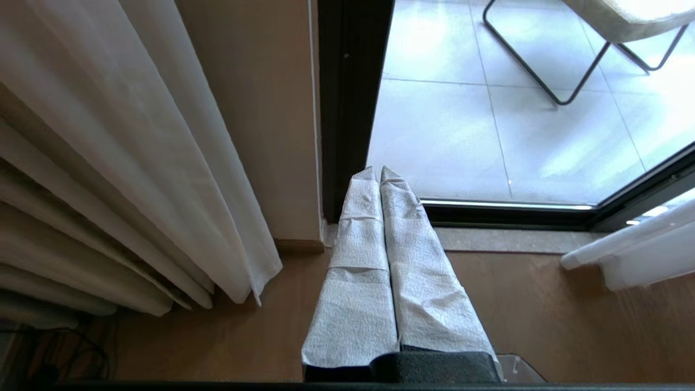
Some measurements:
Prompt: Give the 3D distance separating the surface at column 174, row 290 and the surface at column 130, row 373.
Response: Around 325 mm.

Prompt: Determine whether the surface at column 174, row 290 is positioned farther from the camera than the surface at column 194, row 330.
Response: nope

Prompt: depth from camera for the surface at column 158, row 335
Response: Looks like 1074 mm.

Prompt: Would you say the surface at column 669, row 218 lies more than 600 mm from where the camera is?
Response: yep

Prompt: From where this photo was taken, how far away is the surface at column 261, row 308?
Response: Approximately 1116 mm.

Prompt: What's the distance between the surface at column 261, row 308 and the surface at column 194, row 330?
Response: I'd say 212 mm.

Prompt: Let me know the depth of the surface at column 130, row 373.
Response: Close to 1027 mm.

